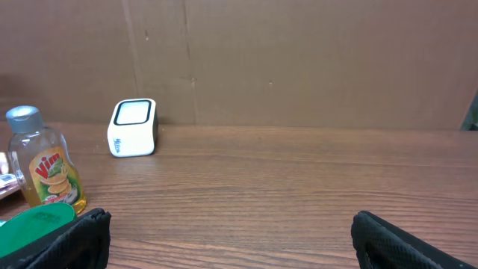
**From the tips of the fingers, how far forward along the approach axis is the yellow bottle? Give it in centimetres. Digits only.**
18.4

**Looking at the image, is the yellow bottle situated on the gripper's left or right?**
left

